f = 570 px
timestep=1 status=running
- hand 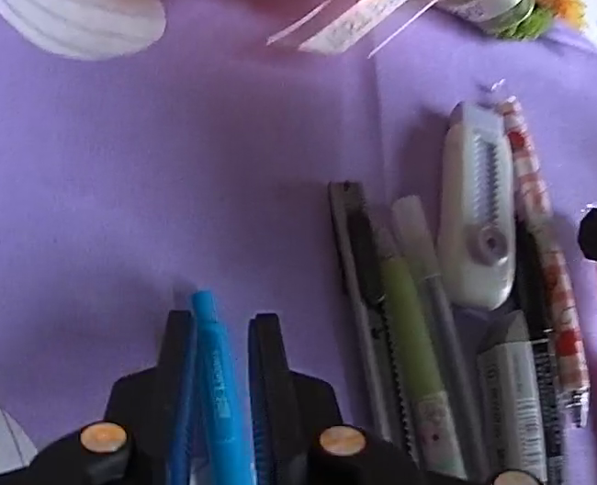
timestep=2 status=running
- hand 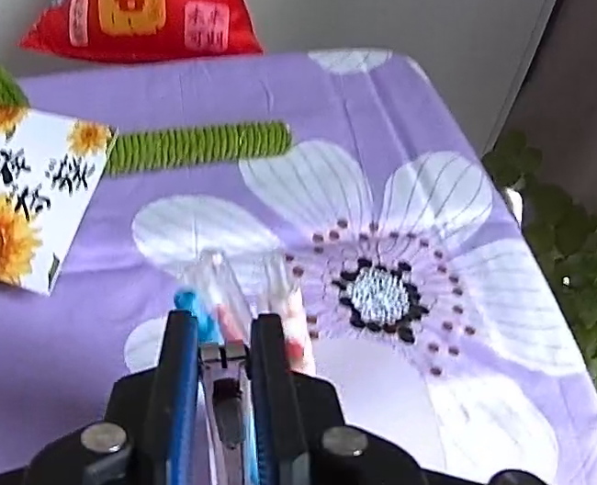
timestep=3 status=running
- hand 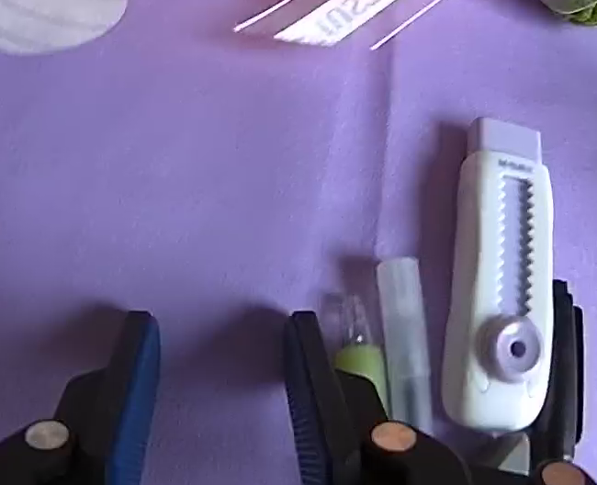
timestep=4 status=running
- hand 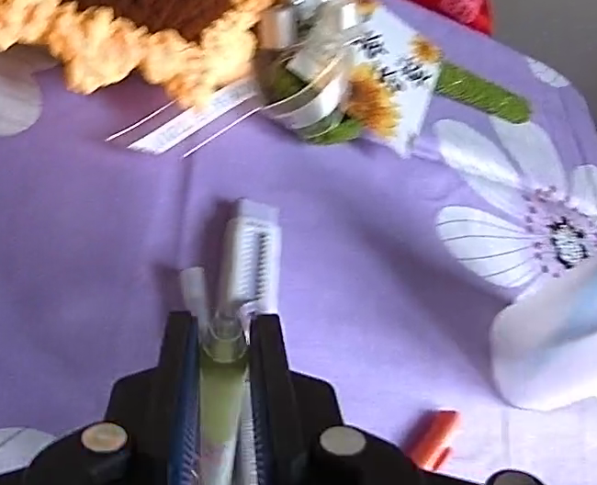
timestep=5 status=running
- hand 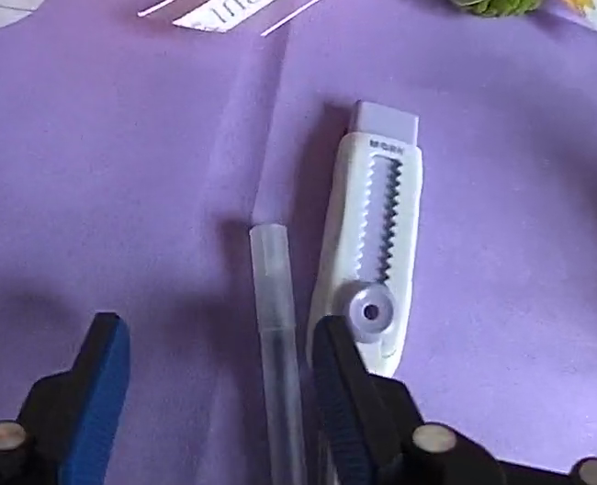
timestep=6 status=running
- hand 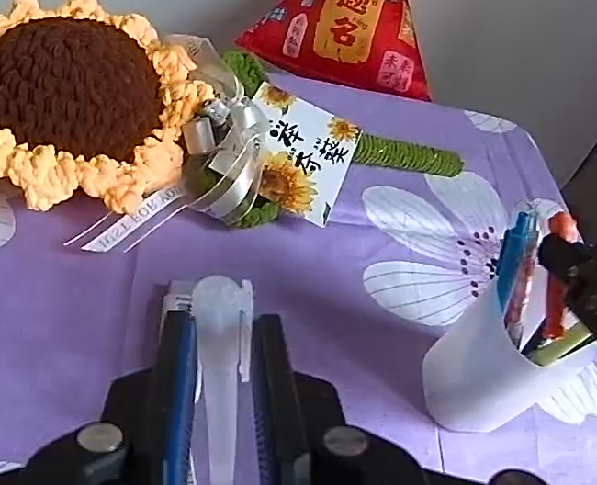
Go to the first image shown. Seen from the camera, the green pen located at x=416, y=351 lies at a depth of 16 cm.
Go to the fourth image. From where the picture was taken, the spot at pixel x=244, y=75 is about 30 cm away.
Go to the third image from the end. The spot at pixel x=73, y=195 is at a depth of 25 cm.
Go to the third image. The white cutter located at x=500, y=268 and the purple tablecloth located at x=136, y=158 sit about 9 cm from each other.
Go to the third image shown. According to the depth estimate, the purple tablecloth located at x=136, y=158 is 14 cm from the camera.
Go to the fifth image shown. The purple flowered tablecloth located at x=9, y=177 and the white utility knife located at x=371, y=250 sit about 10 cm from each other.
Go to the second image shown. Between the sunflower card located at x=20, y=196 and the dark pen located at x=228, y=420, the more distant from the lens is the sunflower card.
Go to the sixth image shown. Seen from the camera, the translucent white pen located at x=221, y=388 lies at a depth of 13 cm.
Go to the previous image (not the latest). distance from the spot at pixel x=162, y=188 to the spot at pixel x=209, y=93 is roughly 3 cm
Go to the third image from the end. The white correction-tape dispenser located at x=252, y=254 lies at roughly 26 cm from the camera.
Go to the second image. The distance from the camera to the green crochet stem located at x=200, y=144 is 32 cm.
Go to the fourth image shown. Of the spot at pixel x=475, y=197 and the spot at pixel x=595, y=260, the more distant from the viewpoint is the spot at pixel x=475, y=197.
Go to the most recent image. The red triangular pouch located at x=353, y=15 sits 55 cm from the camera.
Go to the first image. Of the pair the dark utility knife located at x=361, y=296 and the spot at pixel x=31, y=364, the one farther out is the dark utility knife located at x=361, y=296.
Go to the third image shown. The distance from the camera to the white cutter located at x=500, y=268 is 13 cm.
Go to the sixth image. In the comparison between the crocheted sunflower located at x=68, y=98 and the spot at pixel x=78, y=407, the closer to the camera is the spot at pixel x=78, y=407.
